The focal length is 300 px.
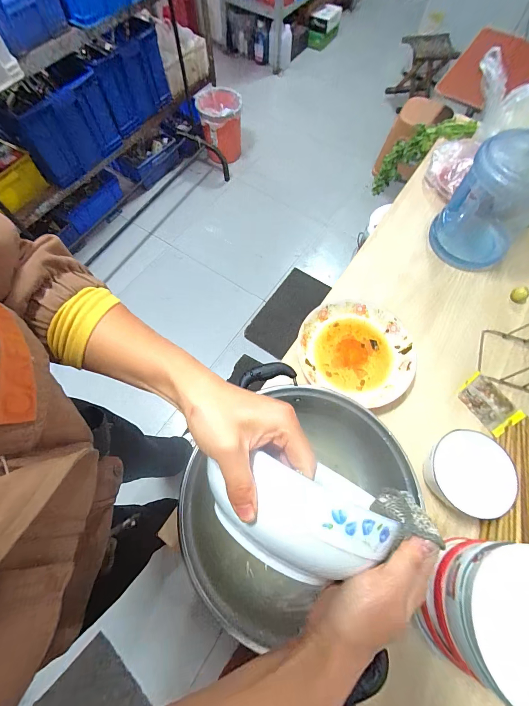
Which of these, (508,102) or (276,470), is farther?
(508,102)

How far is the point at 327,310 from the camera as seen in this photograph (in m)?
0.561

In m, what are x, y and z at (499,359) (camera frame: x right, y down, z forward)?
(0.428, 0.012, 0.549)

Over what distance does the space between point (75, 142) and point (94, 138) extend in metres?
0.077

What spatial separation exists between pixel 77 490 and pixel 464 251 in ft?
2.488

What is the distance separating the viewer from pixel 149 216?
5.308 feet

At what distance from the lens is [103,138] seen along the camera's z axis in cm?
129.0

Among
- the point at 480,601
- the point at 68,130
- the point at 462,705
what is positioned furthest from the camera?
the point at 68,130

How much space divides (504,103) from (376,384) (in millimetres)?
669

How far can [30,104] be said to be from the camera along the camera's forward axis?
3.803 feet

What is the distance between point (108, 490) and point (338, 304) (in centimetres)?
46.0

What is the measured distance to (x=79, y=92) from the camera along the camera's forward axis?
3.934ft

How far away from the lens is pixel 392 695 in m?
0.394

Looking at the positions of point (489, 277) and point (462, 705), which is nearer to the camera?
point (462, 705)

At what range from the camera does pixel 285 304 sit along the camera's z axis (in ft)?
4.643

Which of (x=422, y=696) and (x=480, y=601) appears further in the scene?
(x=422, y=696)

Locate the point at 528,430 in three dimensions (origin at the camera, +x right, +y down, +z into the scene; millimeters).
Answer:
(436, 129, 499)

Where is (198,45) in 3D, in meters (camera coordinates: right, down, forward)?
(-0.321, -1.504, 1.478)

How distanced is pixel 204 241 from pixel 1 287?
1.528 meters

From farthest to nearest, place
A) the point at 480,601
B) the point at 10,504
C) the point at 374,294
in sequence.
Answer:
the point at 374,294
the point at 480,601
the point at 10,504

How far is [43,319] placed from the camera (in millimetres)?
240

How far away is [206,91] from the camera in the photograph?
1640 millimetres

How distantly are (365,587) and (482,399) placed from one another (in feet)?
1.424
